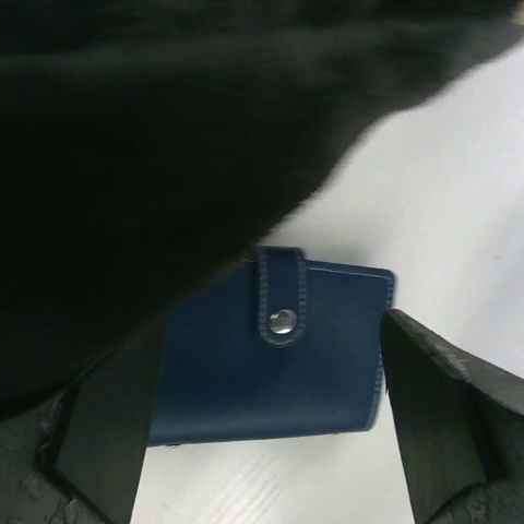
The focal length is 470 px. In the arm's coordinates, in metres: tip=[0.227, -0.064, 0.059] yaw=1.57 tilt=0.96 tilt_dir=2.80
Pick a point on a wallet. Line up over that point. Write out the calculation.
Wallet: at (272, 371)
Spot straight below the gripper: (232, 311)
Error right in the picture ≈ 0.017 m
Error up in the picture ≈ -0.025 m
Picture right, in the arm's axes = (cos(yaw), sin(yaw)) = (cos(1.57), sin(1.57)) = (0.001, 1.000)
Picture up, in the arm's axes = (-sin(yaw), cos(yaw)) = (-1.000, 0.001)
Move = error right · picture right + error up · picture up = 0.017 · (0.001, 1.000) + (-0.025) · (-1.000, 0.001) = (0.025, 0.017) m
Goal = tip + move = (0.227, -0.064) + (0.025, 0.017) = (0.252, -0.047) m
Length of the move = √(0.025² + 0.017²) = 0.030 m
Lined up to begin with (within 0.02 m)? 0.030 ≥ 0.02, so no
